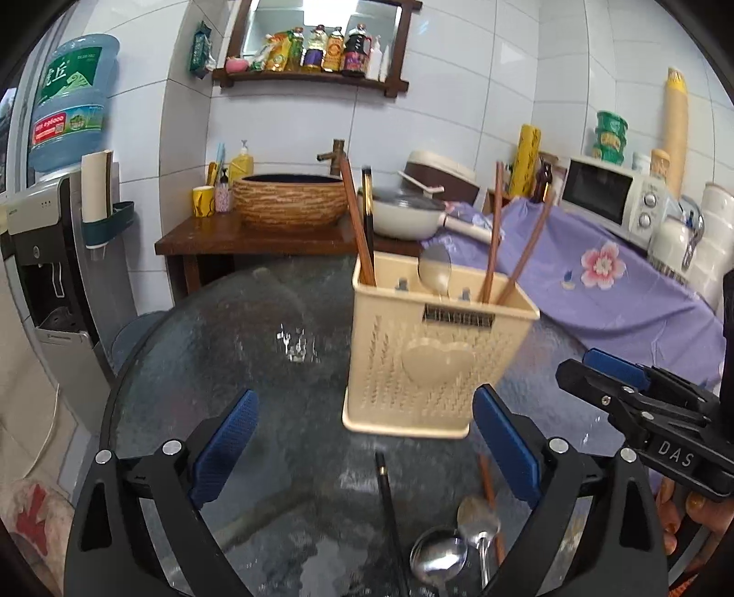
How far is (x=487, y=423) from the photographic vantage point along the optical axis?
9.5 cm

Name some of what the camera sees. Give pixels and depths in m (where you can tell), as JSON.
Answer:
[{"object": "round glass table", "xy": [193, 368]}, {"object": "blue water bottle", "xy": [69, 97]}, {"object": "pale spoon", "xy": [435, 271], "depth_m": 0.226}, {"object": "dark chopstick", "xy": [388, 501], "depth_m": 0.198}, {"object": "purple floral cloth", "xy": [597, 294], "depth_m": 0.615}, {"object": "cream utensil holder", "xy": [431, 363], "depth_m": 0.210}]

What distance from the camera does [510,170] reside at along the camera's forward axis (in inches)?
43.58

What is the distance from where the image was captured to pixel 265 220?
725 millimetres

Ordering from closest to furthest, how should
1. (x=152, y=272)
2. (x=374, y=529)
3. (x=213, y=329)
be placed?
(x=374, y=529) → (x=213, y=329) → (x=152, y=272)

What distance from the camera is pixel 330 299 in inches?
19.10

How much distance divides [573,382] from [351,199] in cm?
19.9

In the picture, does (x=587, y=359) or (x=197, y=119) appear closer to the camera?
(x=587, y=359)

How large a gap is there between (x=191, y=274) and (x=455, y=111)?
4.044 ft

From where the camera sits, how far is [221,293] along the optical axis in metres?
0.450

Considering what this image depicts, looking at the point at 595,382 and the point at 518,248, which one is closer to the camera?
the point at 595,382

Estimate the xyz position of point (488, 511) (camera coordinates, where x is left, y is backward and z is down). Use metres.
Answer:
(-0.111, -0.189, 0.184)

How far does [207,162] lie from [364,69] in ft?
2.361

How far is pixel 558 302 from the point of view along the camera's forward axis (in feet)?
2.182

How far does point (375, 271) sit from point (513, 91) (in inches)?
57.04

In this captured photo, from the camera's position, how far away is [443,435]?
26.3 centimetres

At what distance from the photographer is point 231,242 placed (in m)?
0.676

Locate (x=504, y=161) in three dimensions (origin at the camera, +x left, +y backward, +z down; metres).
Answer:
(-0.693, -1.145, -0.738)
